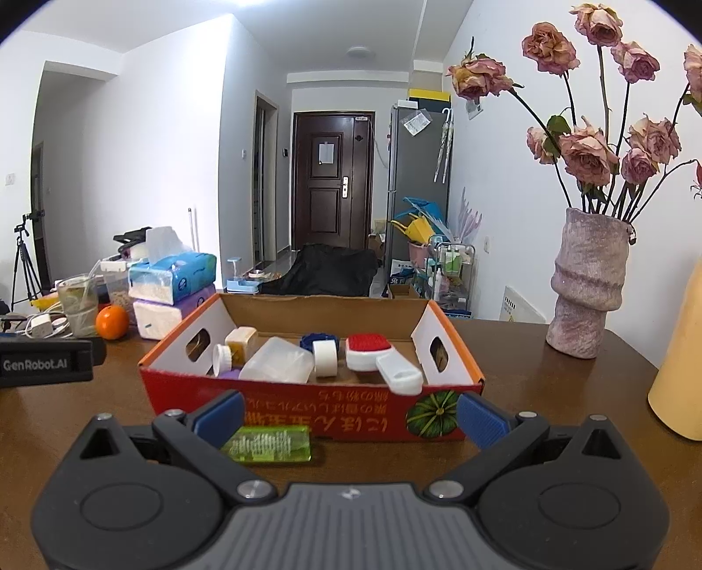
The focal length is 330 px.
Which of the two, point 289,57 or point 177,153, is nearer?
point 177,153

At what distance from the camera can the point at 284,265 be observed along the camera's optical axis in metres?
3.90

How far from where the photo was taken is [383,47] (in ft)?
8.98

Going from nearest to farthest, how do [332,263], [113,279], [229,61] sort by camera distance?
[113,279], [332,263], [229,61]

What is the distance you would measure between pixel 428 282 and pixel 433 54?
2583 millimetres

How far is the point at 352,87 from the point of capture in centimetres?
378.4

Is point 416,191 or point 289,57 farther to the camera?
point 289,57

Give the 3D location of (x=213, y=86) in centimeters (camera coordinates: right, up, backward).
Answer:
(-119.6, 197.3, -209.2)

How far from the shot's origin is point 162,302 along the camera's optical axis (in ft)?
1.45

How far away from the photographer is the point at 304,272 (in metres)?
1.81

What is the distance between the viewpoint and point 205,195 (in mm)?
2473

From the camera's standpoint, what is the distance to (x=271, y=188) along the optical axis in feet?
12.39

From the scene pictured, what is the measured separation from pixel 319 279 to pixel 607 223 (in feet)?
5.08

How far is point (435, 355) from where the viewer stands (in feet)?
1.33

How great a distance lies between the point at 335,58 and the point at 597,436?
448.8 centimetres

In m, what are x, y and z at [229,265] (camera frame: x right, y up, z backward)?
(-1.148, 0.481, -2.869)

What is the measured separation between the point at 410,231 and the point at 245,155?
6.118 ft

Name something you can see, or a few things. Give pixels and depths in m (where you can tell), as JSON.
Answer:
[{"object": "green transparent case", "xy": [268, 445]}, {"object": "red cardboard box", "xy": [307, 408], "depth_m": 0.278}, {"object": "brown table", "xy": [549, 386], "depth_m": 0.388}, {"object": "white lid", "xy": [223, 359], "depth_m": 0.371}, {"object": "clear container", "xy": [277, 362]}, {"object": "red-topped brush", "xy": [371, 353], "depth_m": 0.342}]
